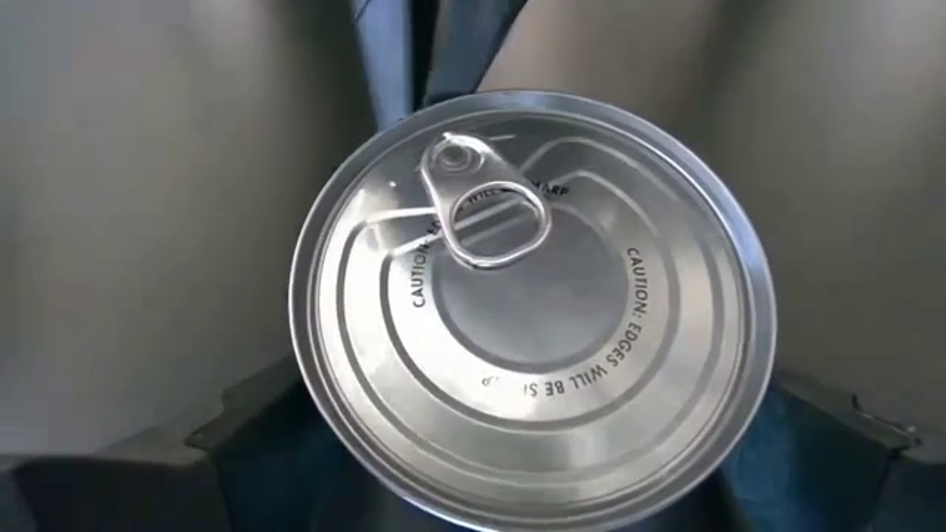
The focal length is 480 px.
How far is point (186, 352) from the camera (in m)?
0.116
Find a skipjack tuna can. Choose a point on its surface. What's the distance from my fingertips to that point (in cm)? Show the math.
Where the fingertips would meet: pixel (521, 354), depth ~ 11.0 cm
Skipjack tuna can: pixel (534, 300), depth ~ 8.1 cm
Ahead = object depth - fingertip depth = 8.1 - 11.0 = -2.9 cm
Right of the fingertips ~ 0.0 cm
Down from the fingertips ~ -1.4 cm
Total distance = sqrt(ahead**2 + right**2 + down**2) = sqrt((-2.9)**2 + 0.0**2 + (-1.4)**2) = 3.2 cm
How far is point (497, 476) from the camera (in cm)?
7.3
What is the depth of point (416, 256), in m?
0.084
